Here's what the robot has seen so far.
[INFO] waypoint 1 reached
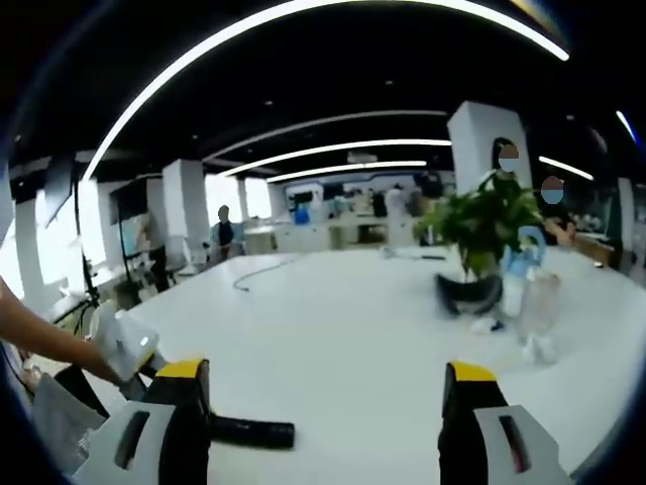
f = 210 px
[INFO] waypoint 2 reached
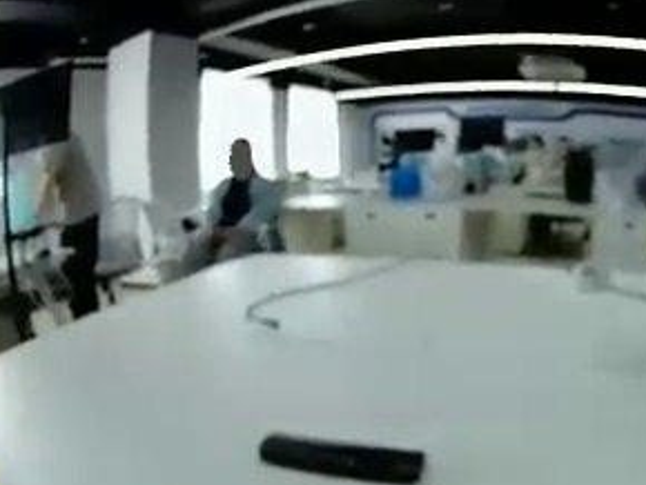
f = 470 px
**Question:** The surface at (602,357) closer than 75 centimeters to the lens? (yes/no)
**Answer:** yes

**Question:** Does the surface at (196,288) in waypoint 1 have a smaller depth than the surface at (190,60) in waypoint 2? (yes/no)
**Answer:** yes

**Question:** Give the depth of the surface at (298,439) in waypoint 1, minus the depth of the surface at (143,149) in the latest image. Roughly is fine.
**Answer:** -404 centimeters

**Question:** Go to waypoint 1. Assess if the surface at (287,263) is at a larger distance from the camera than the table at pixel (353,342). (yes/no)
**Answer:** yes

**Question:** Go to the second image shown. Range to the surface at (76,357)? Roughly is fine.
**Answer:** 71 centimeters

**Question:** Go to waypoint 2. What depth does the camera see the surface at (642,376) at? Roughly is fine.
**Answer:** 45 centimeters

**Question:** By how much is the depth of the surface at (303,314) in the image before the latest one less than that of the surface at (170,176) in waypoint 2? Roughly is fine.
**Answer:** 394 centimeters

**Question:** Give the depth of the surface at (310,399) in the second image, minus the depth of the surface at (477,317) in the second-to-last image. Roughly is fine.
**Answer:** 13 centimeters

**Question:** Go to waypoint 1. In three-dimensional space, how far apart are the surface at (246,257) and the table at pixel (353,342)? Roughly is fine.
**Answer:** 109 centimeters

